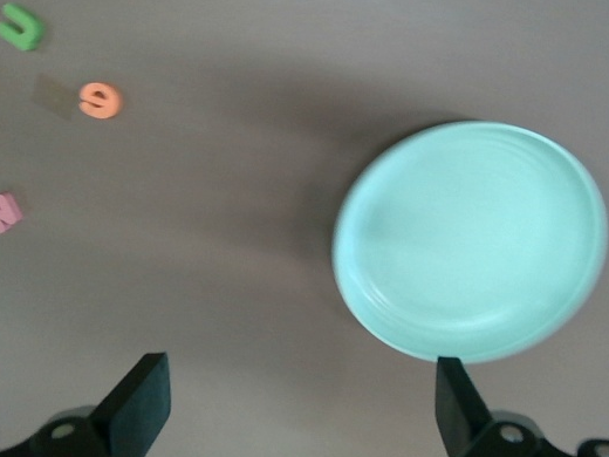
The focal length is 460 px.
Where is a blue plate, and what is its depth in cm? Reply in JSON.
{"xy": [470, 245], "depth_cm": 35.5}
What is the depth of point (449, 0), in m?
0.298
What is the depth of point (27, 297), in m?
0.388
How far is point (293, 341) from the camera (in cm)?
39.7
